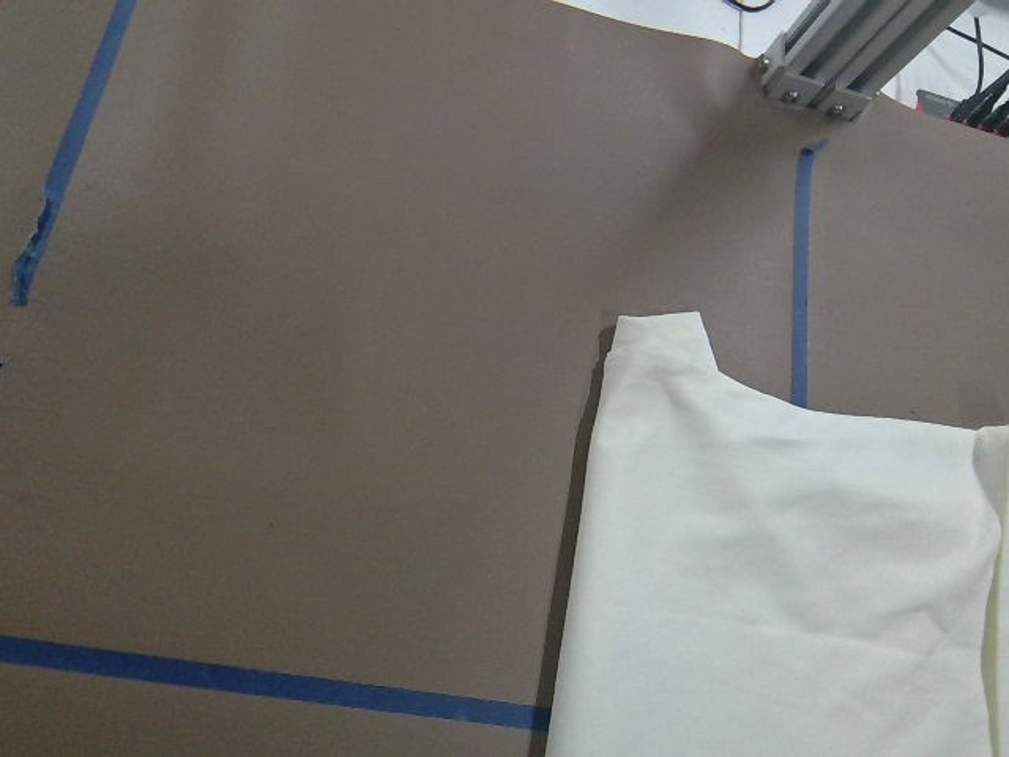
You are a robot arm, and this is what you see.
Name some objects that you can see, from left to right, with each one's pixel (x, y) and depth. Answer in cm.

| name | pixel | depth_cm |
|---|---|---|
| blue tape strip | [13, 650] | 29.4 |
| blue tape strip | [74, 136] | 35.9 |
| white cloth | [755, 574] | 37.3 |
| blue tape strip | [803, 191] | 44.9 |

